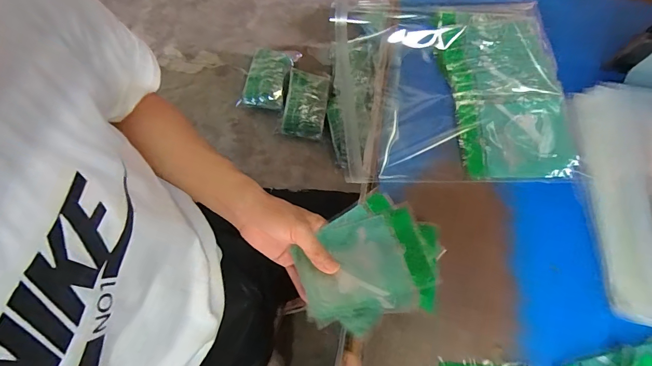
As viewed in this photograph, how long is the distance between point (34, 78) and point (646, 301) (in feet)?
2.02

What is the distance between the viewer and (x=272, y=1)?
1.60 m

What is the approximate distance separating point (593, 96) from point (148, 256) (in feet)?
2.00

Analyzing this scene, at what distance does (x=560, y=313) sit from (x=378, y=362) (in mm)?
220

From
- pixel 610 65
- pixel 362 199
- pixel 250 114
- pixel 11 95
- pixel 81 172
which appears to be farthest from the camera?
pixel 250 114

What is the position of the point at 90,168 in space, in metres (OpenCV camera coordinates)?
(-0.180, -0.011, 0.272)

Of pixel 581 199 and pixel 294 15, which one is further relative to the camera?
pixel 294 15

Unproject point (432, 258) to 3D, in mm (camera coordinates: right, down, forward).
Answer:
(113, 81, 380)

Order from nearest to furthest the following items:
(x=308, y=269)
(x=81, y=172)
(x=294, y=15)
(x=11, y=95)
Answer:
(x=11, y=95), (x=81, y=172), (x=308, y=269), (x=294, y=15)

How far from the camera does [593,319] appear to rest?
402 millimetres

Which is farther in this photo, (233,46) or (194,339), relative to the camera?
(233,46)

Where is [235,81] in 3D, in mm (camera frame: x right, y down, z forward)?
(-363, -406, 1425)

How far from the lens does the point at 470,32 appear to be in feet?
1.68

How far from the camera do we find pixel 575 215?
44.0cm

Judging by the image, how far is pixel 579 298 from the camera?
0.41 m

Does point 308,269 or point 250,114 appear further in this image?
point 250,114

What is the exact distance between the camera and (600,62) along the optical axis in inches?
20.92

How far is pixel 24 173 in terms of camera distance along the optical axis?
22.0 cm

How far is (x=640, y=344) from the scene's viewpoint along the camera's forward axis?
38.9 cm

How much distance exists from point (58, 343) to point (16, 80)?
0.606ft

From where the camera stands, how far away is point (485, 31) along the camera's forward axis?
509 millimetres

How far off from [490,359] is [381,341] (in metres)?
0.12

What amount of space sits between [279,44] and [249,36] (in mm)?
128
